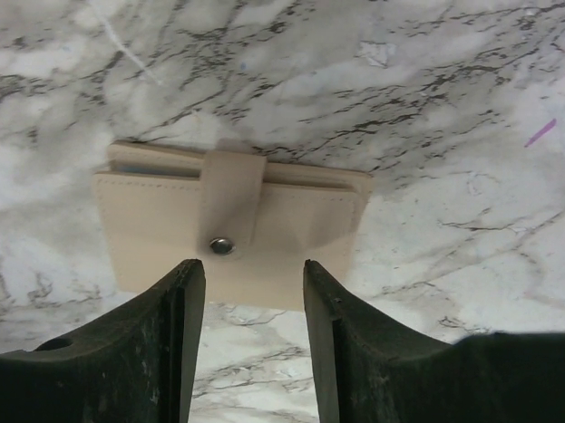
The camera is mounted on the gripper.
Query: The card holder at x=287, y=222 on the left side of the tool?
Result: No.
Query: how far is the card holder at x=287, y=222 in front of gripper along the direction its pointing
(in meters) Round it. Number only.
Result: 0.02
